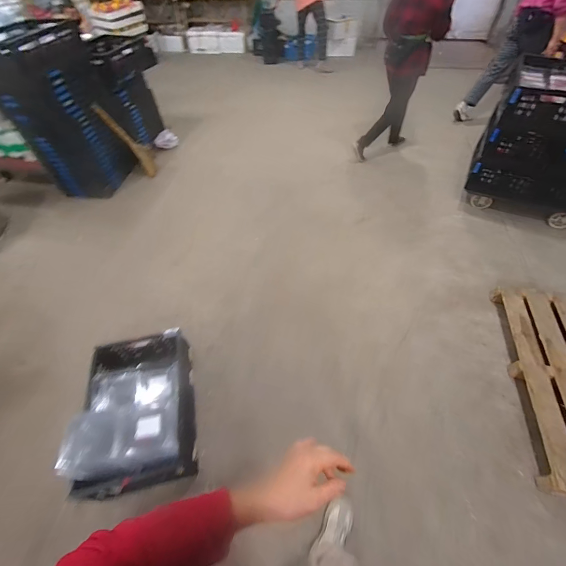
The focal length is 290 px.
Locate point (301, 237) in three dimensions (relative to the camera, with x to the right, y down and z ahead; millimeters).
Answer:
(140, -339, 2182)

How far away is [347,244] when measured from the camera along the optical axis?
2176 millimetres

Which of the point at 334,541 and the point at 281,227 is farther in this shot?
the point at 281,227

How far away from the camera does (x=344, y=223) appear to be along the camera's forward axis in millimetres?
2243

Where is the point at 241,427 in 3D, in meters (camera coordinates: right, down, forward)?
(-0.195, 0.674, 1.356)

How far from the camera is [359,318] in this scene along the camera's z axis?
1878 millimetres

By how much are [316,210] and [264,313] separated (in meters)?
0.975

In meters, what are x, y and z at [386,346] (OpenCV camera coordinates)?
(0.593, 0.366, 1.660)

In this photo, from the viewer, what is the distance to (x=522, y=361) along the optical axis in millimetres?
1478

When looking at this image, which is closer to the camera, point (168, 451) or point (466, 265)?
point (168, 451)

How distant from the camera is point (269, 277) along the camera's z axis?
1.987 metres

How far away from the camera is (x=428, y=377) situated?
156.4 cm

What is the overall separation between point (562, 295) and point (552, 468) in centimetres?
105.1

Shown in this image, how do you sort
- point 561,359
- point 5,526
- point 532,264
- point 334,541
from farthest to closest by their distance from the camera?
1. point 532,264
2. point 561,359
3. point 5,526
4. point 334,541

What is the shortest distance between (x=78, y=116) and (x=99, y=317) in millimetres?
1510

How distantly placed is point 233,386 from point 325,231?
1.324 m

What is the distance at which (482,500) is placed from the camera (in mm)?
1229

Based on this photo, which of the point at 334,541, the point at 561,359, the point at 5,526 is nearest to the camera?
the point at 334,541

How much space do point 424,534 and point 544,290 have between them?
5.052 ft

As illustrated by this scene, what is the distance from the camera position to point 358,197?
2.440m

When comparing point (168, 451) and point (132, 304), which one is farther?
point (132, 304)

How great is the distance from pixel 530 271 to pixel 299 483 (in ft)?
7.221

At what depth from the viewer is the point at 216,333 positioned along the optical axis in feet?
5.477
